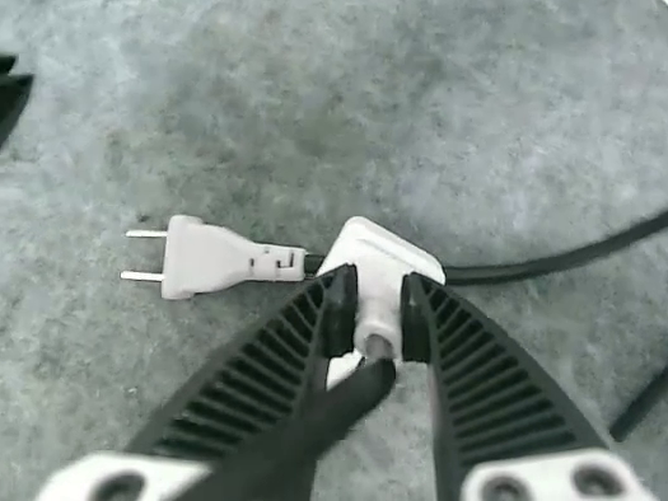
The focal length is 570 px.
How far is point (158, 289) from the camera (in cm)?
16.7
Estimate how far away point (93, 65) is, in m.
0.18
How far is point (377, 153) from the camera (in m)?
0.17
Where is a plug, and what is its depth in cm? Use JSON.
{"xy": [208, 257], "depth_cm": 15.9}
